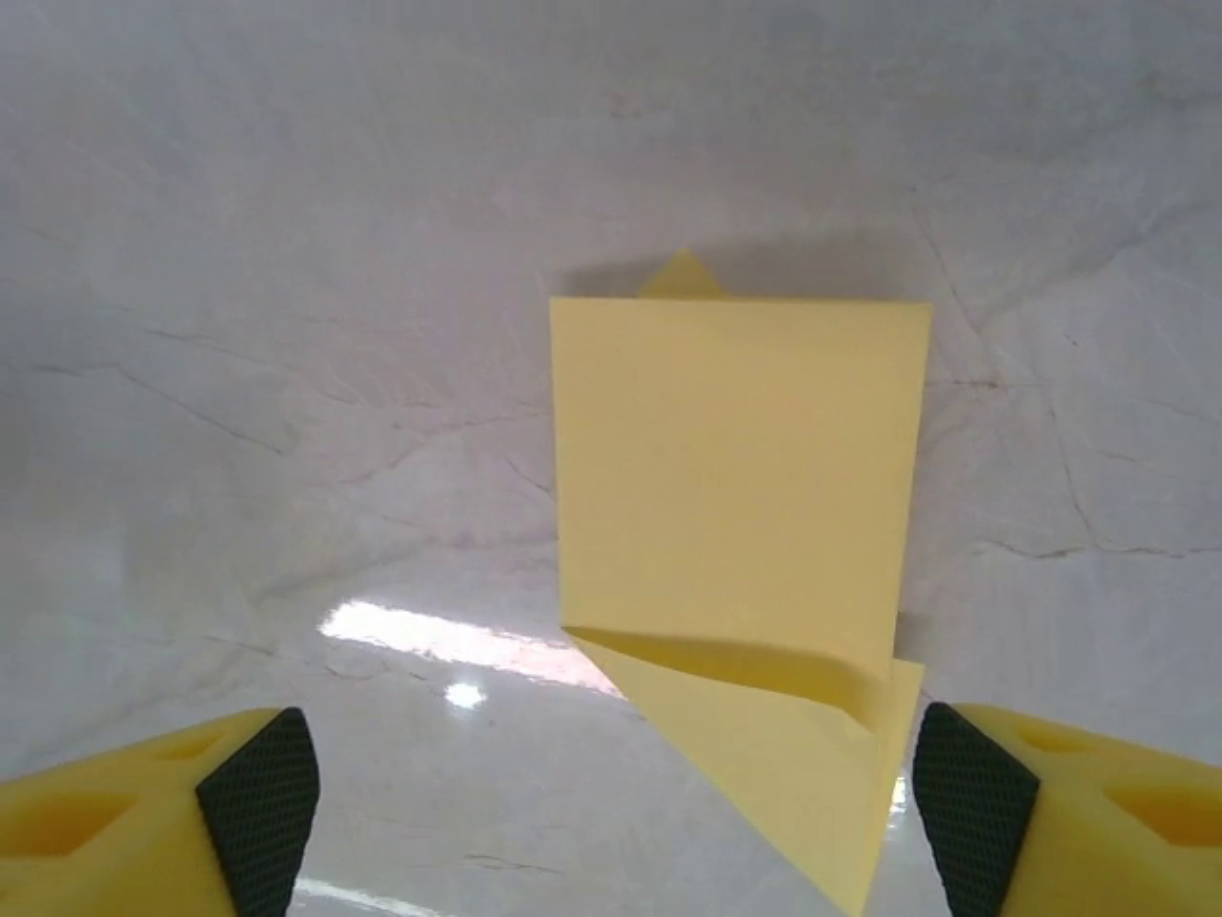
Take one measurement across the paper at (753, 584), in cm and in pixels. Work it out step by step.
Actual size: about 9.7 cm
Edges: (559, 580), (899, 588)
Size in pixels = sqrt((899 - 559)^2 + (588 - 580)^2) = 340 px
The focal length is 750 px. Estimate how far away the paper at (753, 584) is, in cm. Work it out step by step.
Distance from the camera = focal length * actual size / size in pixels = 750 * 9.7 / 340 = 21.4 cm
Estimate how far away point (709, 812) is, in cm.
24.2
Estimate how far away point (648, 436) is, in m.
0.210
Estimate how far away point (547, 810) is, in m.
0.247
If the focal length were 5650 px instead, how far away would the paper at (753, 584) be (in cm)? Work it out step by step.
Distance from the camera = focal length * actual size / size in pixels = 5650 * 9.7 / 340 = 161.2 cm
